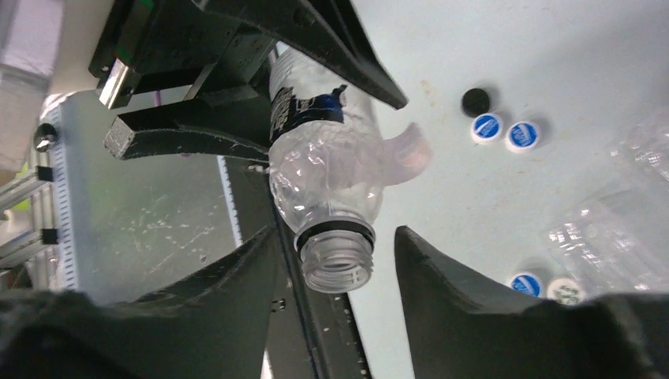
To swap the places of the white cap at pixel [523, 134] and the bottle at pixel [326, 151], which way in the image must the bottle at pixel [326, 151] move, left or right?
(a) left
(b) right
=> b
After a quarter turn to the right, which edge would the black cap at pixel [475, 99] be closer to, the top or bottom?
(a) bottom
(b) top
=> a
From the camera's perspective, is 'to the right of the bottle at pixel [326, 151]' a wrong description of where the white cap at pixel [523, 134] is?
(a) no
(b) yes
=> a
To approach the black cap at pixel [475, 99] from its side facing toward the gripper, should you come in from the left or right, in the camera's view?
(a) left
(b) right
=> a
